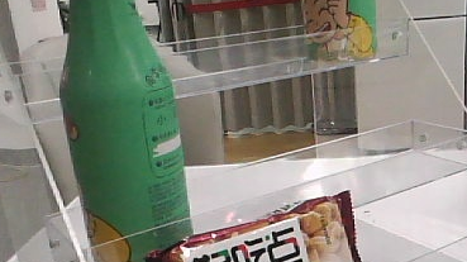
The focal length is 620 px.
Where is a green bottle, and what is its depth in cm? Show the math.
Location: (117, 91)
Edges: (61, 101), (171, 84)
Apparent size = √((171 - 61)² + (101 - 84)²) = 111 px
Physical size ≈ 6.4 cm
Distance = focal length × physical size / apparent size = 620 × 6.4 / 111 = 35.7 cm
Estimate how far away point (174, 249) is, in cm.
35.3
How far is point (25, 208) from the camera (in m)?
0.483
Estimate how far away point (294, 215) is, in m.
0.394
